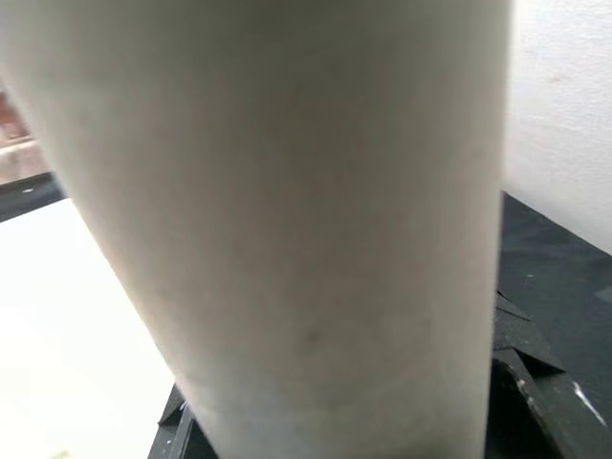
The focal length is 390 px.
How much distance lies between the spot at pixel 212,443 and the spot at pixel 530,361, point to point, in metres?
About 0.055 meters apart.
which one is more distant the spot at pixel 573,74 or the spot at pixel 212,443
That would be the spot at pixel 573,74.
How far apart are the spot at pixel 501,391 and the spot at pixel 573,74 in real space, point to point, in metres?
That's roughly 0.389 meters.
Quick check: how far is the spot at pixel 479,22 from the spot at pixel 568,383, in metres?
Best guess: 0.056 meters.
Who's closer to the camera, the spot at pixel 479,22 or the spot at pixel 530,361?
The spot at pixel 479,22 is nearer the lens.
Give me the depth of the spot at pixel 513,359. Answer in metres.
The camera is 0.063 meters from the spot at pixel 513,359.
